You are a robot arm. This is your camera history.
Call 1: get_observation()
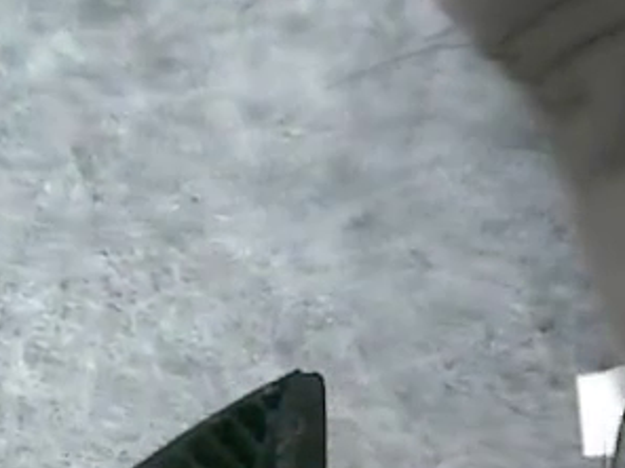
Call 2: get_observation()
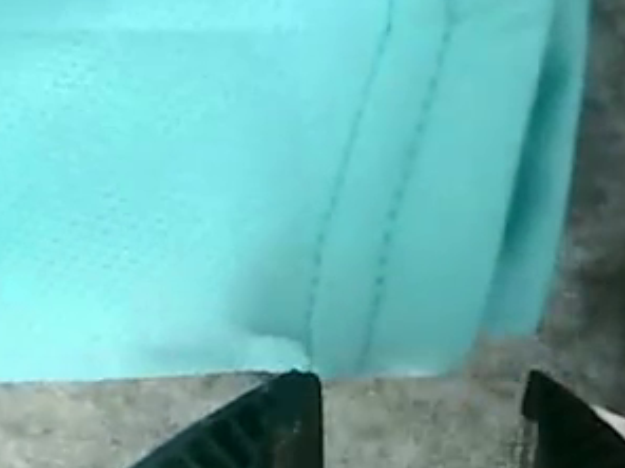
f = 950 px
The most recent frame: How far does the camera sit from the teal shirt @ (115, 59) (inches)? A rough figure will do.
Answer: 4 in
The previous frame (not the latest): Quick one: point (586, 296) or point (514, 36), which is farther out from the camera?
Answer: point (586, 296)
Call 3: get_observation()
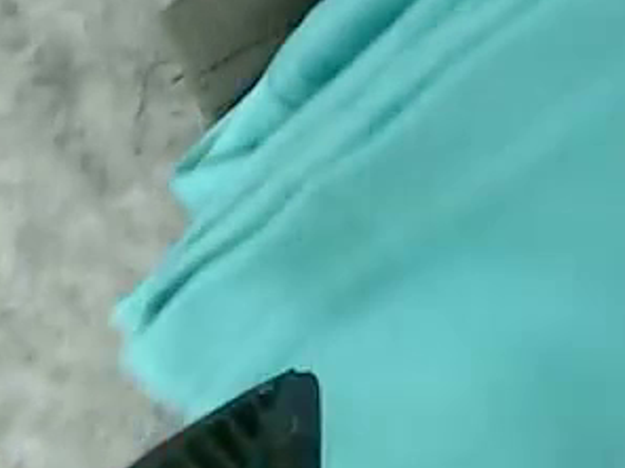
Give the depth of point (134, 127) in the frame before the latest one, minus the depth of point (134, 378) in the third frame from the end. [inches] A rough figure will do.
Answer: -3 in
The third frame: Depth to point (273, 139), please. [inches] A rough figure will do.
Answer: 6 in
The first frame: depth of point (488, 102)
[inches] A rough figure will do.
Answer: 6 in
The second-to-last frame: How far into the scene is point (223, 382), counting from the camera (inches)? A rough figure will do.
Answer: 6 in
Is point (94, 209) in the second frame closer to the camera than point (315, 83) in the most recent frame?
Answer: yep
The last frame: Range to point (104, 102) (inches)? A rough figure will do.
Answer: 7 in
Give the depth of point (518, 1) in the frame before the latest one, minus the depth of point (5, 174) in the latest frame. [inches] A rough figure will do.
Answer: -3 in
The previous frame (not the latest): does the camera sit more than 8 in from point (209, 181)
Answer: nope
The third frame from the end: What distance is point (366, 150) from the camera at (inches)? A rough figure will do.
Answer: 6 in
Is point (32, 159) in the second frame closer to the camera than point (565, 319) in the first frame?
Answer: yep
